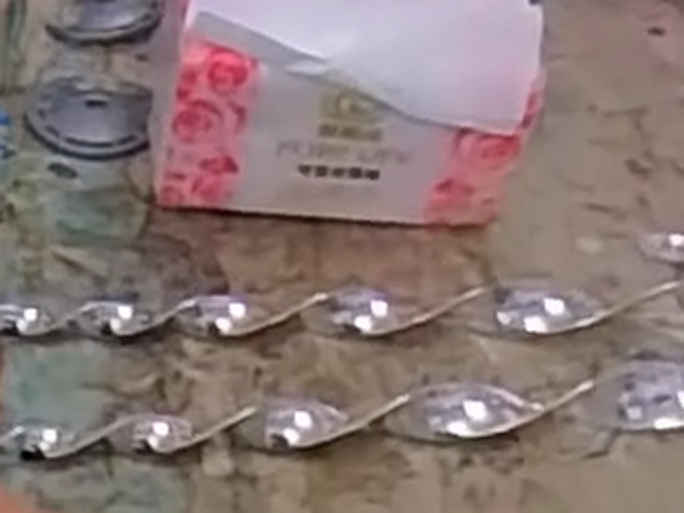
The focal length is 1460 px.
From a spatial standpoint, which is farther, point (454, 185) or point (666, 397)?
point (454, 185)

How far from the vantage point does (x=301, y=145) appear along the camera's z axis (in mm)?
550

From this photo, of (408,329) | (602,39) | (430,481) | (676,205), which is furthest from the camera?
(602,39)

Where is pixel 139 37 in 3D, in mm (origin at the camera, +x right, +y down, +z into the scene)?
(-94, -102, 671)

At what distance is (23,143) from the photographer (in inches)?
23.34

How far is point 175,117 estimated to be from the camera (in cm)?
52.8

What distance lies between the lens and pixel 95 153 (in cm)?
59.3

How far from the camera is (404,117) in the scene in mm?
539

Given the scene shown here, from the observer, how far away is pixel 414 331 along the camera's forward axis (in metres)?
0.529

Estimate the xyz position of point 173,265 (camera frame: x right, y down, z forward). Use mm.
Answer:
(-63, 3, 546)

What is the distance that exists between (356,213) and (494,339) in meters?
0.083

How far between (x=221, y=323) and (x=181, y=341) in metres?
0.016

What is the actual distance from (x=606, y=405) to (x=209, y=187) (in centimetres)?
16.8

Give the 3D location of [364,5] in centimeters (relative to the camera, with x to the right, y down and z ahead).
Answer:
(0.8, -9.4, 55.2)

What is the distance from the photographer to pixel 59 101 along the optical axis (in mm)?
618

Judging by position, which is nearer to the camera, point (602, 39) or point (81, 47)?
point (81, 47)

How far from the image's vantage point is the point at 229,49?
50.6 centimetres

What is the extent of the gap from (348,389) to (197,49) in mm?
130

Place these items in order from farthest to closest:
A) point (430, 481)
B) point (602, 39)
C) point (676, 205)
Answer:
point (602, 39) > point (676, 205) > point (430, 481)

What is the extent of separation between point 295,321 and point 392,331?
35 mm

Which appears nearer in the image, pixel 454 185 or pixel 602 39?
pixel 454 185

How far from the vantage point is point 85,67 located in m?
0.644

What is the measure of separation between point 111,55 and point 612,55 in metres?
0.242
